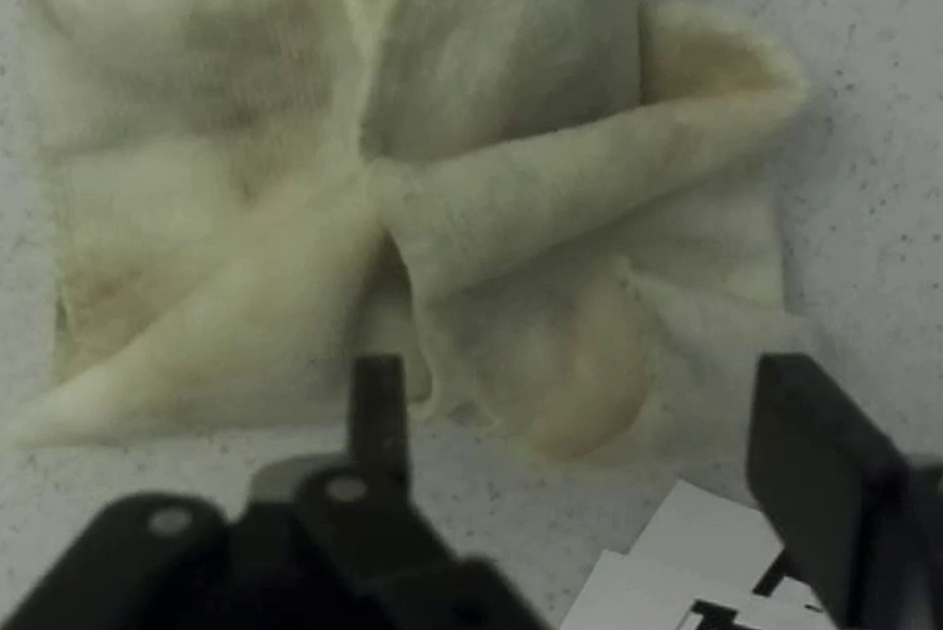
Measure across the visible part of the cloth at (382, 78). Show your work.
Real span ~ 16.3 cm
Edge pixels: (32, 73), (803, 84)
Apparent span = sqrt((803 - 32)**2 + (84 - 73)**2) = 771 px
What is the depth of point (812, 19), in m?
0.263
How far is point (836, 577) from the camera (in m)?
0.139
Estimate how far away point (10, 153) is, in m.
0.266
